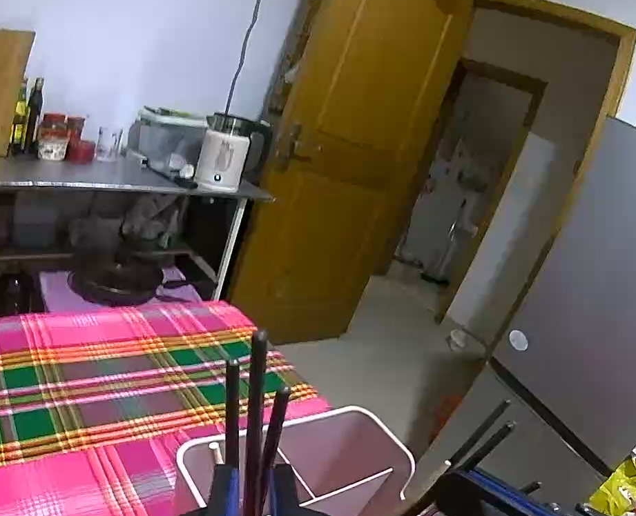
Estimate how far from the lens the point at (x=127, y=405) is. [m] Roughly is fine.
~0.37m

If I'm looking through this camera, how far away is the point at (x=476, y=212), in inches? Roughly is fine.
~156in

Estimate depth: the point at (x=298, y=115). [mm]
~1451mm

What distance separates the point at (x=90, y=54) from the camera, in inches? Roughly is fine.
~48in

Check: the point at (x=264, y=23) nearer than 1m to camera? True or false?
false

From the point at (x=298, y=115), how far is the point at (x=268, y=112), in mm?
~396mm

